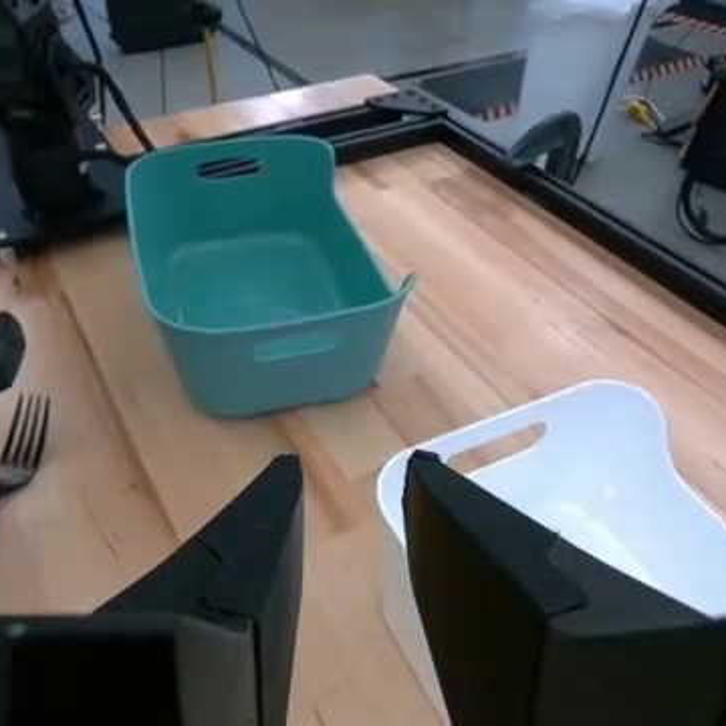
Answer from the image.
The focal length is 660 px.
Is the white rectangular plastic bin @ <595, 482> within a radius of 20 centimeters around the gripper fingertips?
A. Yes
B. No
B
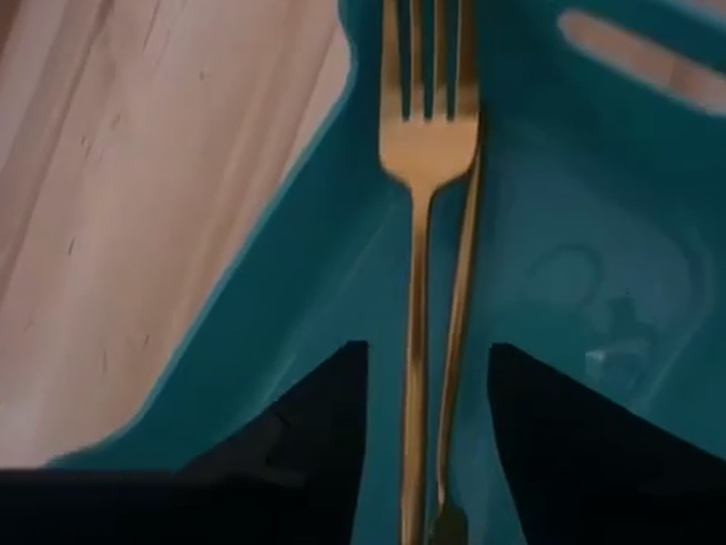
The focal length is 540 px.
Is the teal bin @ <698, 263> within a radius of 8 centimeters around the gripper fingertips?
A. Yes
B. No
B
